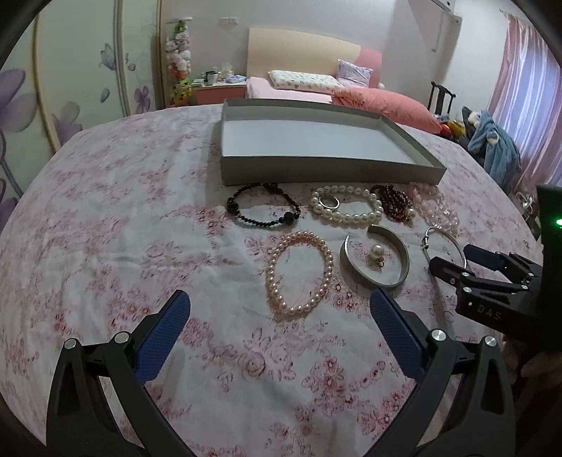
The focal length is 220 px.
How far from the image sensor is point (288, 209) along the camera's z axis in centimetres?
20.2

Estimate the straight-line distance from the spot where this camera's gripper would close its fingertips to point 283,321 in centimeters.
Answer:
2.6

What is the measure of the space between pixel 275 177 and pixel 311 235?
0.074m

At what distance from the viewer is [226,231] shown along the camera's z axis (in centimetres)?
17.5

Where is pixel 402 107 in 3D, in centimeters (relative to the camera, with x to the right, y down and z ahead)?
(77.6, -77.1, 106.5)

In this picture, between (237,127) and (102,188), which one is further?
(237,127)

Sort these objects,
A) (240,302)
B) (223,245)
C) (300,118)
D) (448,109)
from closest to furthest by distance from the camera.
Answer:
(240,302)
(223,245)
(300,118)
(448,109)

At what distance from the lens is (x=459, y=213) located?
0.242 meters

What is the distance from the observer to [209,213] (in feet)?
0.615

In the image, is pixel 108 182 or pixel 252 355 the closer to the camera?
pixel 252 355

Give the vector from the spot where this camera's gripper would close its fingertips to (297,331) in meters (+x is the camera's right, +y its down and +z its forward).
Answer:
(0.011, 0.032, -0.001)

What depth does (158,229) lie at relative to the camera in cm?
16.8

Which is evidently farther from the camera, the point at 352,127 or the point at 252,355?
the point at 352,127

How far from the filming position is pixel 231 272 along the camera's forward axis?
0.497 feet

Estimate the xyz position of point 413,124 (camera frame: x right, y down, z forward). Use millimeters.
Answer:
(868, -682, 1102)

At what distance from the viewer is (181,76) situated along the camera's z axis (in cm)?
147.9

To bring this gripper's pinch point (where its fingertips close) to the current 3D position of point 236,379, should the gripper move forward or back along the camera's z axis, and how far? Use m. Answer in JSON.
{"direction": "back", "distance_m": 0.026}

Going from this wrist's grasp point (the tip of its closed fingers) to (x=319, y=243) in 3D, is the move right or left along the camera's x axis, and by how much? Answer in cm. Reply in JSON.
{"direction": "right", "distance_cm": 3.3}

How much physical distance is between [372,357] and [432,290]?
90 millimetres

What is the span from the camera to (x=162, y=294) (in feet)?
0.434

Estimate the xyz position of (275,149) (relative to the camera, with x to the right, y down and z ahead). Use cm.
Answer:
(-0.6, -10.4, 27.1)

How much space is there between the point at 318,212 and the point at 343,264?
5.6cm

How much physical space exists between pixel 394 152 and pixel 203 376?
0.396m

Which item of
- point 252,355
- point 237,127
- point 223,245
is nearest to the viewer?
point 252,355

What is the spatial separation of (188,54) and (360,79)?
5.655ft

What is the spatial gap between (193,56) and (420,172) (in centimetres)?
225.3

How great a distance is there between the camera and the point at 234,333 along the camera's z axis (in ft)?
0.406
